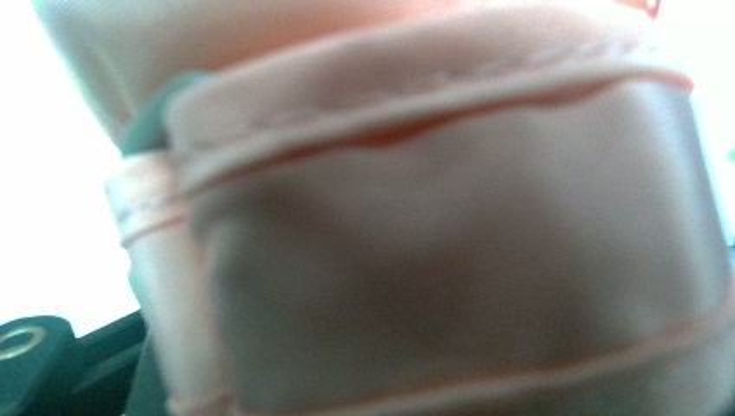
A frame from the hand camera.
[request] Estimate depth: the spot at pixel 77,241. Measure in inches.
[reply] 10.7
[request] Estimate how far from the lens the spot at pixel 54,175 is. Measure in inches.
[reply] 11.3
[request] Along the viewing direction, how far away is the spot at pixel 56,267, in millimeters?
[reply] 265
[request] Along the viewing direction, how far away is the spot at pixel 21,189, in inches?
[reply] 11.0
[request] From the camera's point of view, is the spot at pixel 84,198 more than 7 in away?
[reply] yes
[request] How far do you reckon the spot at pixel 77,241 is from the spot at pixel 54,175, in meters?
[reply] 0.059
